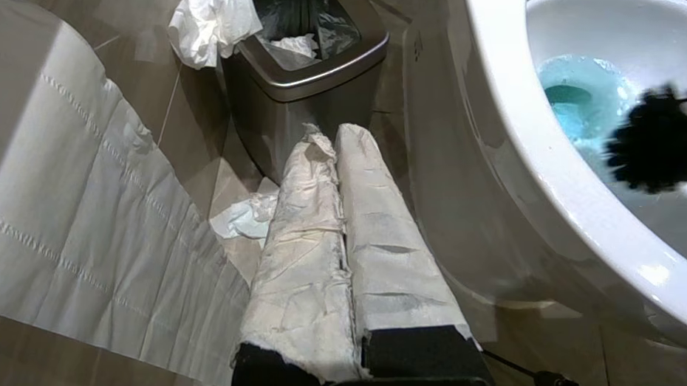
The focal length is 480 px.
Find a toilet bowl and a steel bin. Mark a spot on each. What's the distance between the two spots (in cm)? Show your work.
Toilet bowl: at (500, 143), depth ≈ 38.7 cm
Steel bin: at (323, 72), depth ≈ 55.5 cm
Offset across the image ≈ 15.8 cm
Depth offset = 55.5 − 38.7 = 16.8 cm
Total distance = √(offset across the image² + depth offset²) = √(15.8² + 16.8²) = 23.1 cm
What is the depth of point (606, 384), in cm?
65.5
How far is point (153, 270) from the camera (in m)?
0.274
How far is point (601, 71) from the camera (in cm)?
59.2
